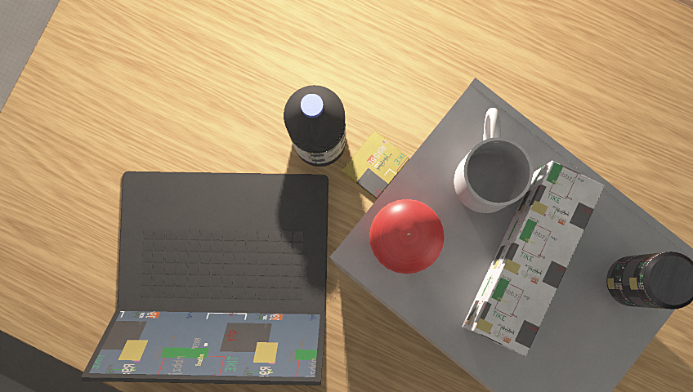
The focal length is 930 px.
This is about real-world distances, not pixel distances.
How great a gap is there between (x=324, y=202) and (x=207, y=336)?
29.0 centimetres

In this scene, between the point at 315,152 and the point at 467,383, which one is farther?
the point at 467,383

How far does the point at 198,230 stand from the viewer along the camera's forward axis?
5.049 feet

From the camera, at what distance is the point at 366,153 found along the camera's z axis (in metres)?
1.534

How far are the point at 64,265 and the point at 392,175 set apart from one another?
0.562 meters

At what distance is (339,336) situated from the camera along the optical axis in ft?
5.032

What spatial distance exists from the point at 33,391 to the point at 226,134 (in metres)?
0.547

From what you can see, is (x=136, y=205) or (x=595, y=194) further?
(x=136, y=205)

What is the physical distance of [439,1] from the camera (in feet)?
5.208

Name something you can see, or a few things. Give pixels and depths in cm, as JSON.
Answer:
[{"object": "mug", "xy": [493, 171], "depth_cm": 100.0}, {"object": "box", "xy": [533, 257], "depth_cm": 90.3}]

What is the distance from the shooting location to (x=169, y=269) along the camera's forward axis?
1.533 m

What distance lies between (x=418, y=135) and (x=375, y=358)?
14.81 inches

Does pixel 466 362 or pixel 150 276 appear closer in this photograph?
pixel 466 362

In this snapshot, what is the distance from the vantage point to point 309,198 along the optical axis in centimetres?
154.4

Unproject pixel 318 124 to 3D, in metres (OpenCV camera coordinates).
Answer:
(-0.039, -0.099, 1.290)

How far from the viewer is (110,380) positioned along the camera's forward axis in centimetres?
133.4

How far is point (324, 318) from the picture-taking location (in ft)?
4.934

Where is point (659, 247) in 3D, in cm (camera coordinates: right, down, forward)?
(33.3, 5.5, 99.5)
